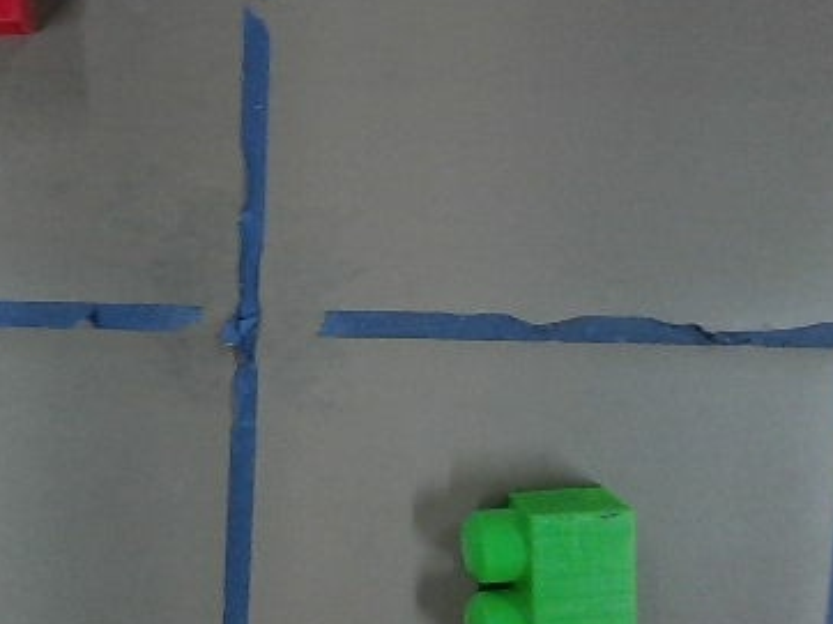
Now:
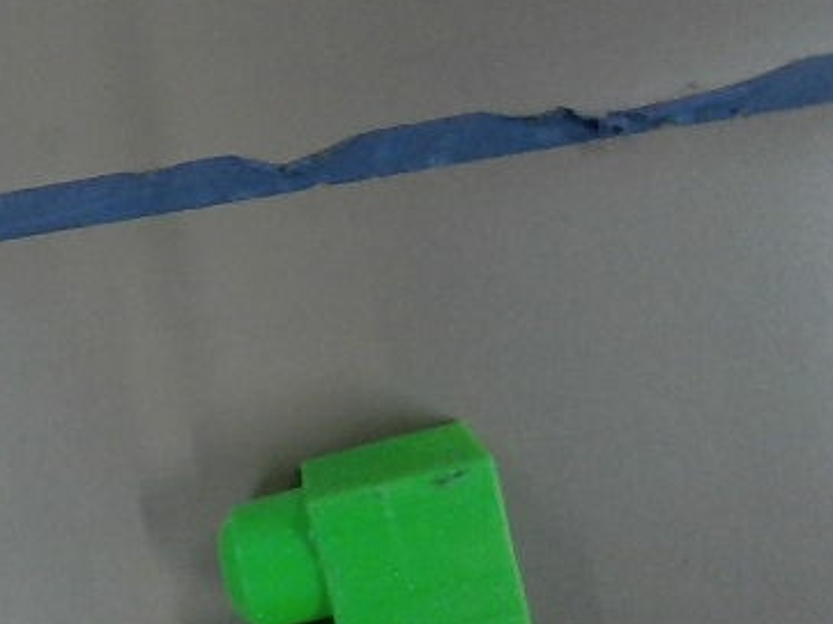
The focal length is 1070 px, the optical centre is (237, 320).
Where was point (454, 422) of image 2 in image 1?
[601, 487]
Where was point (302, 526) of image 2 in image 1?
[523, 529]
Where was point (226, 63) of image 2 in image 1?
[518, 264]
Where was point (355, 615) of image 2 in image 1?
[544, 582]
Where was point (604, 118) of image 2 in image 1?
[715, 333]
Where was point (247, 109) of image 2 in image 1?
[523, 291]
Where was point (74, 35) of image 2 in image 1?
[438, 233]
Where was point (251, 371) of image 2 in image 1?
[493, 437]
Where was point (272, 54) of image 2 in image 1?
[544, 264]
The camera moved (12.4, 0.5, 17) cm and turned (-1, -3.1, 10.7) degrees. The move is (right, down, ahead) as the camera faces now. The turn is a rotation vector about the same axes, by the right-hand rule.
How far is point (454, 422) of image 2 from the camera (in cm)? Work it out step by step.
Match in image 1: (601, 487)
Lens distortion: small
With the camera's turn undone = (601, 487) rotated by (1, 3.1, -10.7) degrees = (689, 394)
Shift in x = 689 - 454 = 235 px
Pixels from centre = 689 - 237 = 452 px
Depth = (focal length * move right - pixels from centre * move ahead) / shift = (1070 * 12.4 - 452 * 17) / 235 = (13268 - 7684) / 235 = 5584 / 235 = 23.8 cm
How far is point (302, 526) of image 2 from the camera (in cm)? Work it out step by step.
Match in image 1: (523, 529)
Lens distortion: small
With the camera's turn undone = (523, 529) rotated by (1, 3.1, -10.7) degrees = (618, 450)
Shift in x = 618 - 302 = 316 px
Pixels from centre = 618 - 237 = 381 px
Depth = (focal length * move right - pixels from centre * move ahead) / shift = (1070 * 12.4 - 381 * 17) / 316 = (13268 - 6477) / 316 = 6791 / 316 = 21.5 cm
